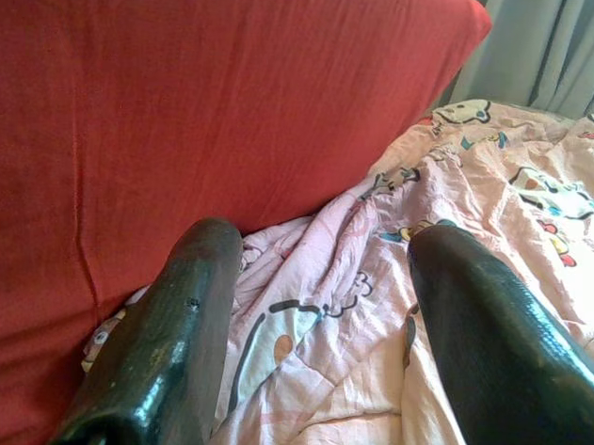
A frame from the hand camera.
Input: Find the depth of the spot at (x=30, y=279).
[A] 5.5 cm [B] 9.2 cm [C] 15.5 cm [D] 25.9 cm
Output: [D]
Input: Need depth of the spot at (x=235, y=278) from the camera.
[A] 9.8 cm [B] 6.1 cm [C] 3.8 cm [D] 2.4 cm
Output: [A]
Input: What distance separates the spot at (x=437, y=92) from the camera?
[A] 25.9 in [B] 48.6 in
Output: [A]
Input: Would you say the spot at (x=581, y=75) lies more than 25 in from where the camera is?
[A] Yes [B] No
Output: [A]
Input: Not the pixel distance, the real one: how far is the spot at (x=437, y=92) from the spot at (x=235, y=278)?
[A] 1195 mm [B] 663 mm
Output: [B]
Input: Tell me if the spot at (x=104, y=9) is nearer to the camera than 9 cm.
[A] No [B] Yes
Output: [A]
